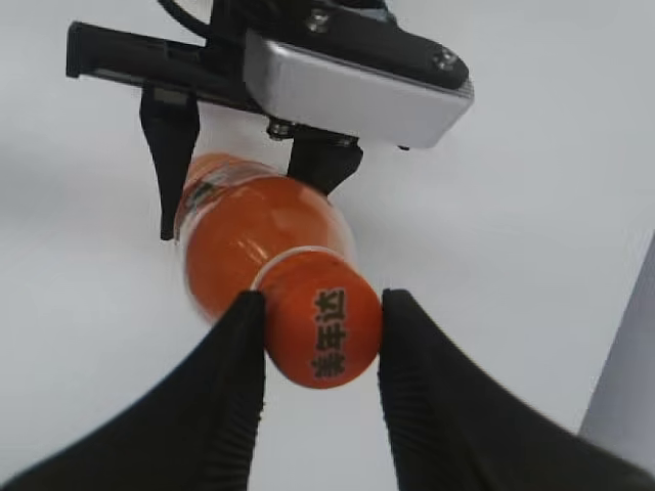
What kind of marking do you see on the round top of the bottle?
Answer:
It has dark Chinese characters printed on it.
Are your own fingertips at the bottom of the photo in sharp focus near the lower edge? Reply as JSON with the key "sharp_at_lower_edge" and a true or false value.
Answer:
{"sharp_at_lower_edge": false}
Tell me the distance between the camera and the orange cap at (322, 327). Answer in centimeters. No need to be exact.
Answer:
11 centimeters
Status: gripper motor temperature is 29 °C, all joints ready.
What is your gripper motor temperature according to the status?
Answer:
29 °C
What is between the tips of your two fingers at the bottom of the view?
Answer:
The bottle's cap is between the tips of your two fingers.
